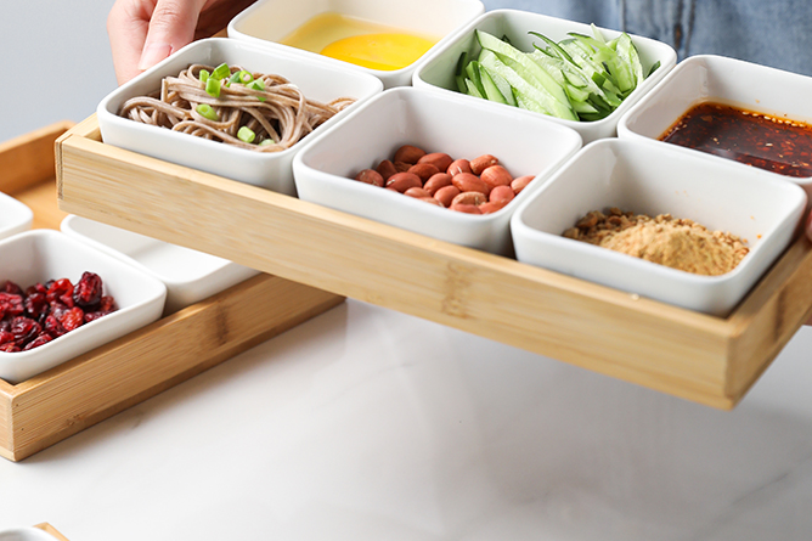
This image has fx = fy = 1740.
The spot at pixel (419, 107) lies at roughly 76 centimetres from the camera.
The estimated depth of the spot at pixel (756, 1) from the camera is 91 centimetres.
The real-world distance between the square ceramic bowl at (653, 197) and the bamboo tray at (457, 275) is approximately 10 centimetres.
Relative to the camera, the square ceramic bowl at (653, 197) sits at a depth of 71 centimetres.
The z-distance from the camera to the bamboo tray at (457, 275) is 65 centimetres.
Judging by eye, the spot at pixel (327, 251) is 68 centimetres from the camera.
The straight-line distance between the spot at pixel (327, 251) and the spot at pixel (756, 1) is 32 centimetres.
The spot at pixel (574, 165) has a depth from the camera of 70 centimetres.
